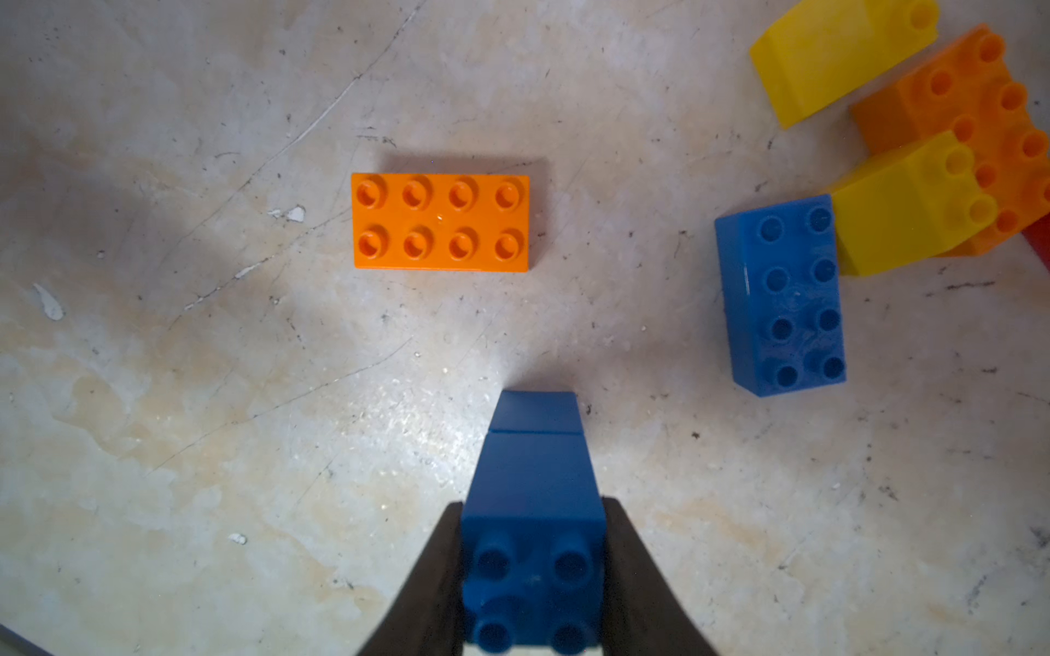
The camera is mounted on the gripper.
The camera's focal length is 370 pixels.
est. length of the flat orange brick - 2.6 inches
